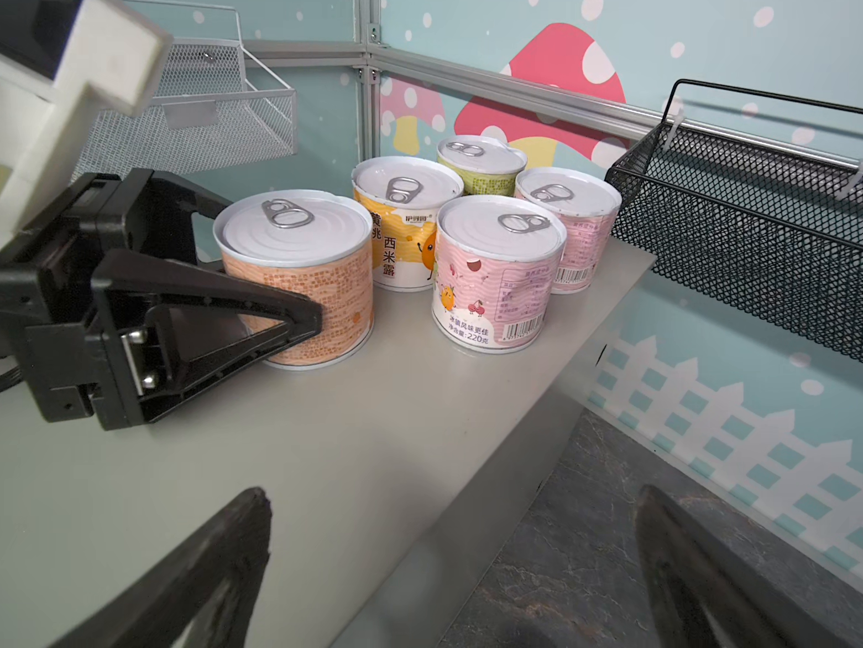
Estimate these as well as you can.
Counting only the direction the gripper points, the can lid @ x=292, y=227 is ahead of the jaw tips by 12.5 cm.
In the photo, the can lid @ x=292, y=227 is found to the left of the gripper.
